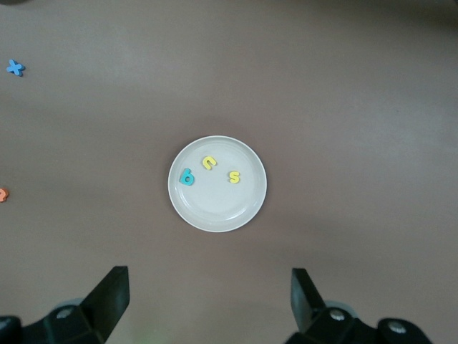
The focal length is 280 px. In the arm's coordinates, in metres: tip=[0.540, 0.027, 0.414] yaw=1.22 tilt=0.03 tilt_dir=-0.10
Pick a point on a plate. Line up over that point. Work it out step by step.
Plate: pixel (217, 175)
Where the gripper would land: (222, 173)
Error right in the image: about -0.011 m
Error up in the image: about -0.004 m
Image right, in the arm's axes = (cos(yaw), sin(yaw)) = (cos(1.22), sin(1.22)) = (0.344, 0.939)
Image up, in the arm's axes = (-sin(yaw), cos(yaw)) = (-0.939, 0.344)
Move = error right * image right + error up * image up = -0.011 * (0.344, 0.939) + (-0.004) * (-0.939, 0.344) = (0.000, -0.012) m
New position = tip + move = (0.540, 0.027) + (0.000, -0.012) = (0.540, 0.015) m
Length of the move = sqrt(0.000^2 + (-0.012)^2) = 0.012 m
Already lined up (within 0.02 m)? 0.012 < 0.02, so yes
